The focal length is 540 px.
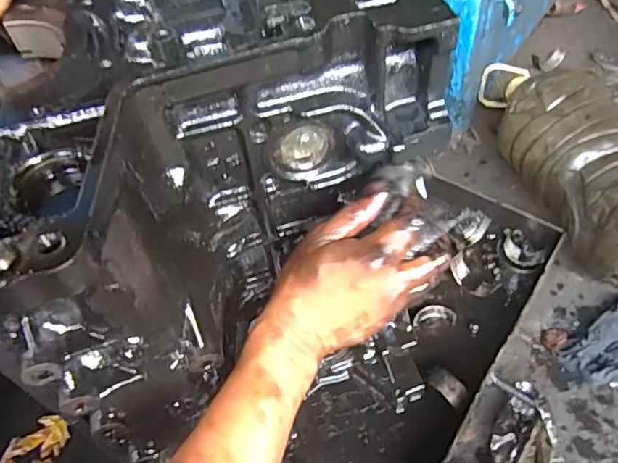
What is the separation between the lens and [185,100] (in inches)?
12.68

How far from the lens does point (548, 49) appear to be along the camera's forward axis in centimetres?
108.2

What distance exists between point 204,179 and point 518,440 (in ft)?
1.516

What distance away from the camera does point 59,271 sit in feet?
0.725

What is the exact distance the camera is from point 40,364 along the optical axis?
0.323 m

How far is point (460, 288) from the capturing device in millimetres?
726

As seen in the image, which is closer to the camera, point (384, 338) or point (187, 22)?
point (187, 22)

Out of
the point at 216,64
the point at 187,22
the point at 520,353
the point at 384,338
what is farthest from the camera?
the point at 520,353

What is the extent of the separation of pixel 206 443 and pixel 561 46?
1103 mm

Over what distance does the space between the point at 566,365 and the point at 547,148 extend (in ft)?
0.972

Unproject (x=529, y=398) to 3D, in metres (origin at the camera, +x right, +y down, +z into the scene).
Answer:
(0.261, 0.198, 0.607)

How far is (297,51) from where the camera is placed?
316 mm

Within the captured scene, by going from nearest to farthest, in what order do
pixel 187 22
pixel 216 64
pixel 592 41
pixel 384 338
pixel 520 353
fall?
pixel 216 64
pixel 187 22
pixel 384 338
pixel 520 353
pixel 592 41

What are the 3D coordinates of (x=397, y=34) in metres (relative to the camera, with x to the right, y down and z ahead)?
(0.053, -0.114, 0.315)

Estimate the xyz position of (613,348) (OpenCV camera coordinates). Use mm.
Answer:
(392, 151, 654)

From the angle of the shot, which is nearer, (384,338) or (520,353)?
(384,338)

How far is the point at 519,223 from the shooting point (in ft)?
2.531

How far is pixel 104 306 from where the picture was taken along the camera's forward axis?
30.9 centimetres

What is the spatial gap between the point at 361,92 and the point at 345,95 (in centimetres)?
1.3

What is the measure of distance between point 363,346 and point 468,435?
0.171 meters

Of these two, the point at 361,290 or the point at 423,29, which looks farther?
the point at 361,290

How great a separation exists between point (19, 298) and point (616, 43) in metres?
1.259

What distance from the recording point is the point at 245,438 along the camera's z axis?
12.80 inches
